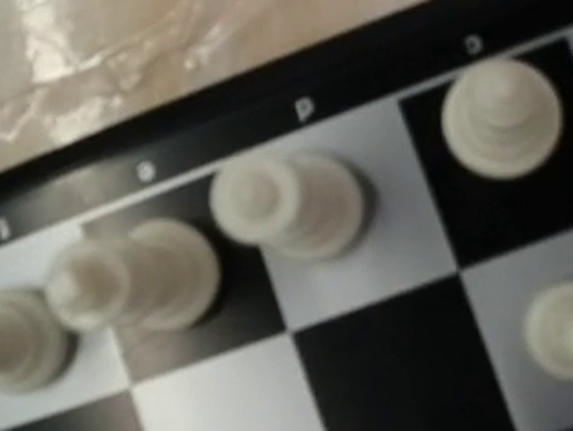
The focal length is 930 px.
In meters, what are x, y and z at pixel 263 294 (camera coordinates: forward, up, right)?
(0.164, -0.014, -0.004)

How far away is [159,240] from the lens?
0.527ft

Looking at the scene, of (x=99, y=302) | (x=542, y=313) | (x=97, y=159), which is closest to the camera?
(x=99, y=302)

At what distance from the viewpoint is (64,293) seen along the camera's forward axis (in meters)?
0.124

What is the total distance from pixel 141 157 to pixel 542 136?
0.237ft

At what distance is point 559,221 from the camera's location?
153 millimetres

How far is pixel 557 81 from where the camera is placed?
0.154 m

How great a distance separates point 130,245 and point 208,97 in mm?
38

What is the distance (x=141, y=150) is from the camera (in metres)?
0.171

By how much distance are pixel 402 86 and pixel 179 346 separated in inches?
2.39

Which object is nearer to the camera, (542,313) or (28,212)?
(542,313)

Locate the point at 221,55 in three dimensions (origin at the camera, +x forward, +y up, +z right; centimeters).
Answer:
(18.5, 3.2, -1.3)

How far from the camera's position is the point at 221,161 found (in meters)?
0.167

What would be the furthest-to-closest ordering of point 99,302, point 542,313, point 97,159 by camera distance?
point 97,159 → point 542,313 → point 99,302

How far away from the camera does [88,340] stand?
17.1cm

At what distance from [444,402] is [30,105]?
0.346ft

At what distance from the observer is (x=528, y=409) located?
15.3cm

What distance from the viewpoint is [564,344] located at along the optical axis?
0.131 meters

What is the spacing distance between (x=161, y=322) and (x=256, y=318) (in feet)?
0.055

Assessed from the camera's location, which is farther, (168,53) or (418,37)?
(168,53)

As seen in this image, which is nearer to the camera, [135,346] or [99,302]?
[99,302]

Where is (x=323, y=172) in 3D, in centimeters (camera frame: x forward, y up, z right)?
(15.6, 0.7, 0.6)

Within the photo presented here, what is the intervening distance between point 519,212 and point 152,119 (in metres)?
0.069
